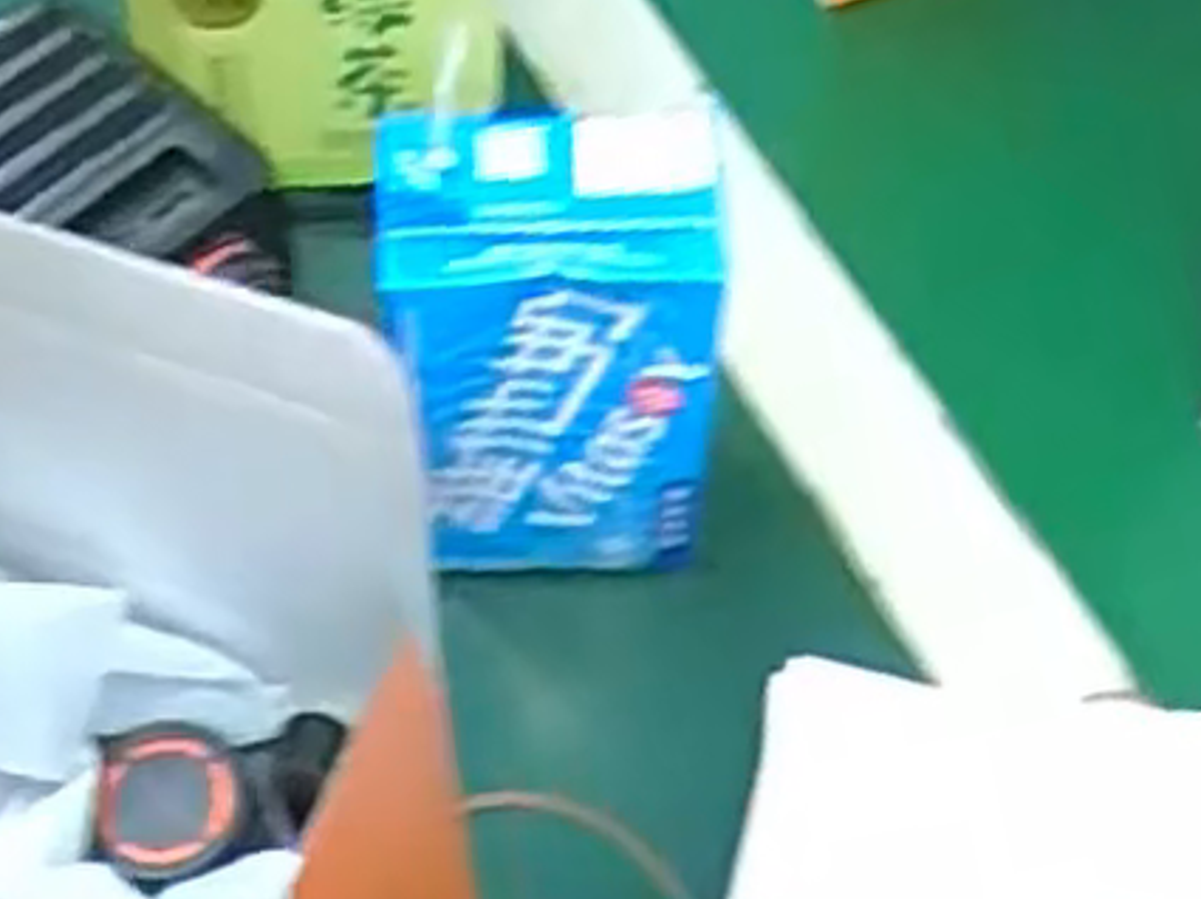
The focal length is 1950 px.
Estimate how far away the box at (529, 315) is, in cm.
39.6
